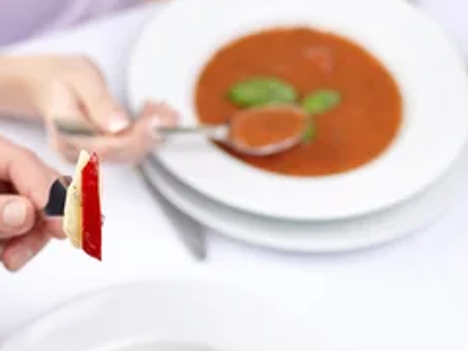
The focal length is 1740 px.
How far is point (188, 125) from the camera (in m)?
1.268
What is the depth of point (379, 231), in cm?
122.7
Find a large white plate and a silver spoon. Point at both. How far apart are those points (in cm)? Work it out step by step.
Large white plate: pixel (322, 10), depth: about 136.4 cm
Silver spoon: pixel (217, 129), depth: about 124.3 cm
Difference in the image plane: about 13.0 cm
Depth difference = 136.4 - 124.3 = 12.1 cm
Straight-line distance = sqrt(difference in the image plane^2 + depth difference^2) = sqrt(13.0^2 + 12.1^2) = 17.8 cm
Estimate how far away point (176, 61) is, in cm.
130.7
